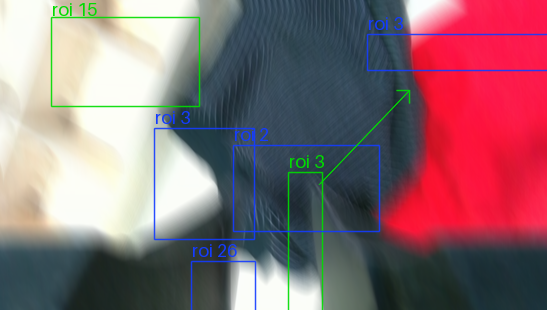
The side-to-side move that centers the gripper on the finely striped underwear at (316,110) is 2.6 centimeters right.
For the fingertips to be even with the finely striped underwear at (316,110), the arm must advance 5.9 centimeters.
